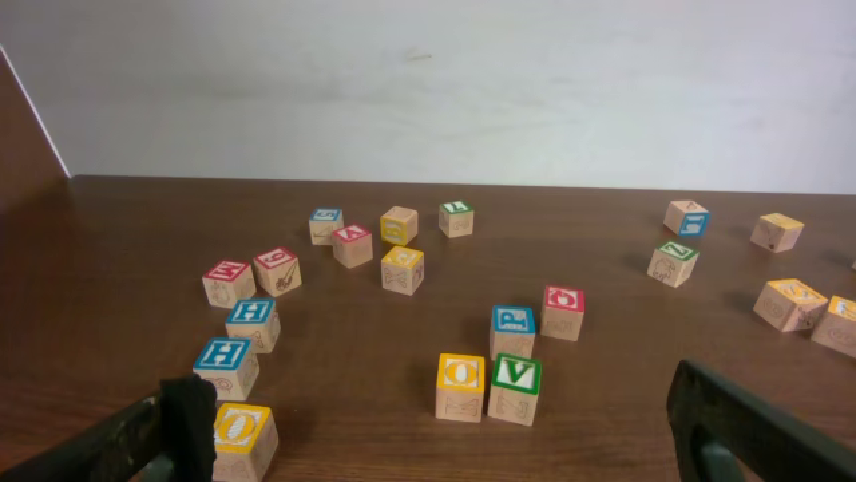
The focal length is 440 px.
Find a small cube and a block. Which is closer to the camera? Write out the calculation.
Small cube: pixel (228, 281), depth ~ 36.2 cm
Block: pixel (459, 407), depth ~ 27.7 cm
Depths: 27.7 < 36.2
Closer to the camera: block
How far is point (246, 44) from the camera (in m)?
0.545
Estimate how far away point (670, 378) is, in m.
0.318
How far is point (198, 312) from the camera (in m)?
0.376
